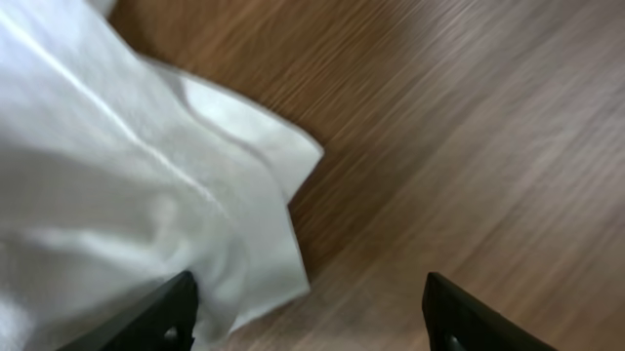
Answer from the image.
Give the depth of the spot at (321, 175) relative to the camera.
A: 82 mm
B: 187 mm
C: 54 mm
D: 124 mm
D
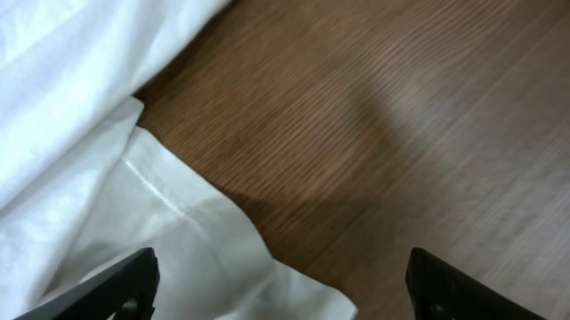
Give the depth of the spot at (214, 165) relative to the camera.
A: 332 mm
B: 157 mm
B
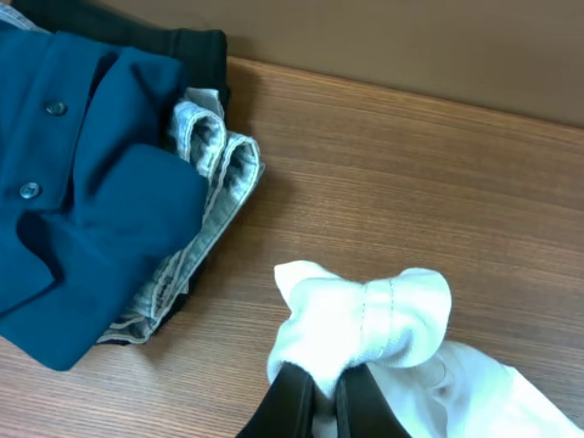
Give the depth of the spot at (413, 222) relative to the camera.
A: 221 mm
B: 364 mm
C: 135 mm
B
